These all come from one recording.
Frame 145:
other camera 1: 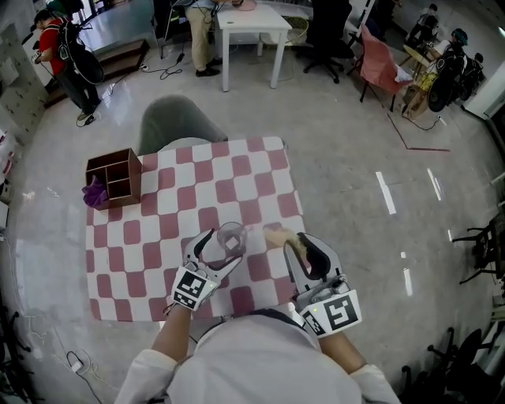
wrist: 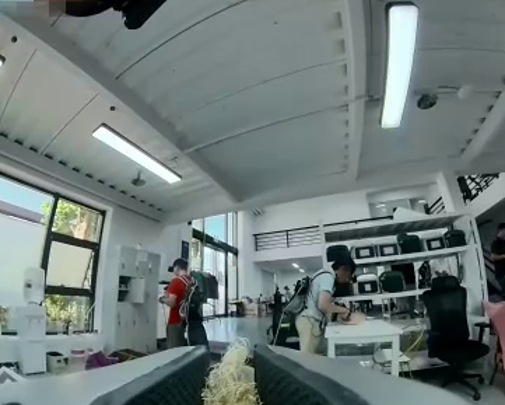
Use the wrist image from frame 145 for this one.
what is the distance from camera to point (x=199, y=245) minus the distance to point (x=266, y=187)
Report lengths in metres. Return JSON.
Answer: {"value_m": 1.13}
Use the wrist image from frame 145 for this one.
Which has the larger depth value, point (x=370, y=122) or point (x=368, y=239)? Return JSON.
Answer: {"value": "point (x=368, y=239)"}
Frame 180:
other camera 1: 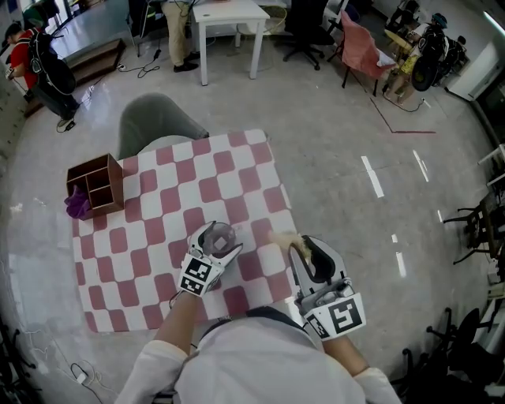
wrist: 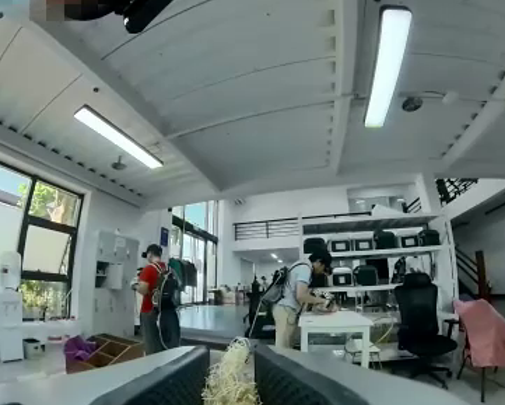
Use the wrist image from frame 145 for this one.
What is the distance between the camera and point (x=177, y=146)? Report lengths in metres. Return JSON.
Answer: {"value_m": 2.37}
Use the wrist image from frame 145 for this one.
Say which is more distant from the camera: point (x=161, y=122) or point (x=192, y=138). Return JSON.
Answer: {"value": "point (x=192, y=138)"}
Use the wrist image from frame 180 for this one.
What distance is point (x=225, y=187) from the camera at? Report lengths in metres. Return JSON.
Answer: {"value_m": 3.72}
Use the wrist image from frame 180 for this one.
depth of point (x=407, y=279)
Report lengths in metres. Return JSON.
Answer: {"value_m": 1.99}
